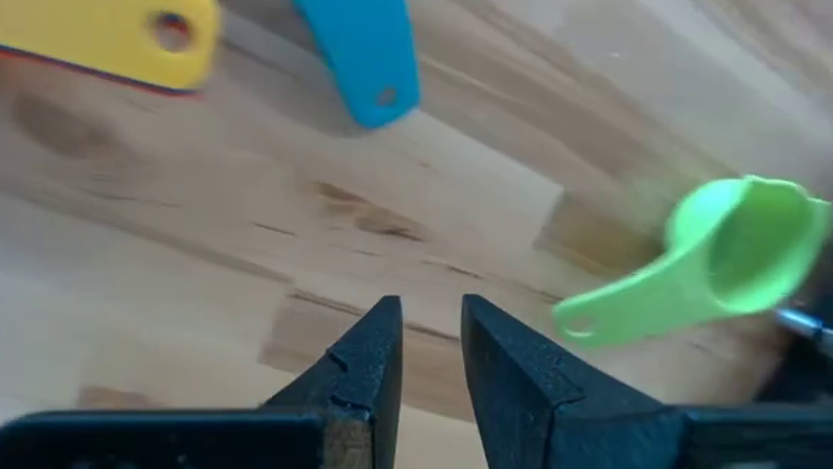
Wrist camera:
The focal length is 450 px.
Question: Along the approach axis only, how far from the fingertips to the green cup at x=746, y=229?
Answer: about 11.3 cm

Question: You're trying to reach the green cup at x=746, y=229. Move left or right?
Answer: right

